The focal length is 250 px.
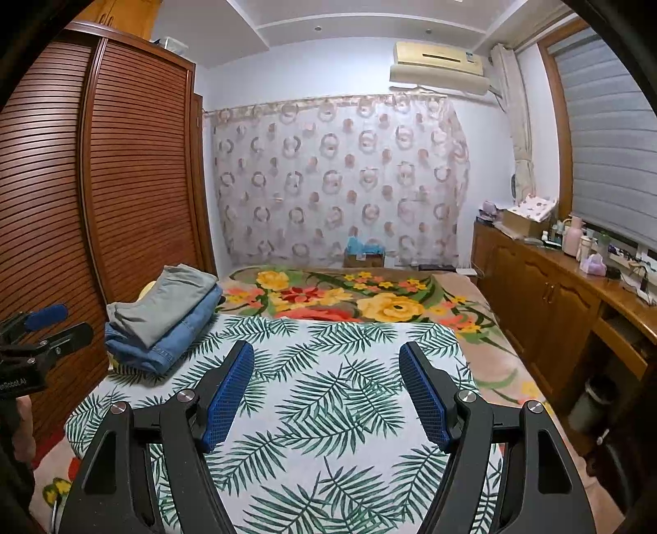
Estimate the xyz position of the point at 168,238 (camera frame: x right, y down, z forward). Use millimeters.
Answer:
(-795, -218, 1109)

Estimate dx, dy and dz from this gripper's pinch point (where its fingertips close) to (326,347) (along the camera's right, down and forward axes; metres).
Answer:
(0.000, 0.088, 0.344)

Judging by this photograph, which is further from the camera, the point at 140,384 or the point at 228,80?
the point at 228,80

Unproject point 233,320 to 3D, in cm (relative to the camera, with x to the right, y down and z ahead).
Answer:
(-21.6, 9.1, 57.0)

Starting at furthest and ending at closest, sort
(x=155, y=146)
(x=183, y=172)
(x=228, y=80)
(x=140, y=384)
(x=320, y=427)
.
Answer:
(x=228, y=80), (x=183, y=172), (x=155, y=146), (x=140, y=384), (x=320, y=427)

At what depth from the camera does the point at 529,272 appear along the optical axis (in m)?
1.197

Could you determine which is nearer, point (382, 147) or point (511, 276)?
point (511, 276)

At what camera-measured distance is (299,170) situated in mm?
2045

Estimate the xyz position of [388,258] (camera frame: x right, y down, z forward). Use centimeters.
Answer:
(54.8, -19.8, 219.9)

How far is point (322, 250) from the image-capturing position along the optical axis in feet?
7.489

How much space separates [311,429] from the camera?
0.995 ft

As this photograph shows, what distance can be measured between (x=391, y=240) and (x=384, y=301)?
3.532ft

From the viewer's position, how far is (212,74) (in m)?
1.741

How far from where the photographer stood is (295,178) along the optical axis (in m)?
2.073

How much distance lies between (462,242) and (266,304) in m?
1.782

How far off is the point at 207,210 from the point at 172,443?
2495mm

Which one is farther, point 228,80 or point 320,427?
point 228,80

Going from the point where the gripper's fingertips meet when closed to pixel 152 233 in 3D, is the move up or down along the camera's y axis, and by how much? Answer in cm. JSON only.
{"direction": "up", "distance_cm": 25.9}

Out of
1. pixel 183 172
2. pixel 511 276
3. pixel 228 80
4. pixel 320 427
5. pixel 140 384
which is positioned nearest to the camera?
pixel 320 427

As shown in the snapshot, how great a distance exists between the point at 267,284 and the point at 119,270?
807mm

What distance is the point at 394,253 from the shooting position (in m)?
2.176

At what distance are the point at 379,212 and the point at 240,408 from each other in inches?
78.84

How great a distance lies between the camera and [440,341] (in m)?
0.466

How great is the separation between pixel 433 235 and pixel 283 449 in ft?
6.955

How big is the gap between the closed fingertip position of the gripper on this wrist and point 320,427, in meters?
0.239

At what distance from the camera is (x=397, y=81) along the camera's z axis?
159.2cm

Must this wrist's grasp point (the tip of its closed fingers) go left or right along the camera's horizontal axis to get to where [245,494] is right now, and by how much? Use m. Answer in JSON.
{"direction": "left", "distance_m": 0.093}
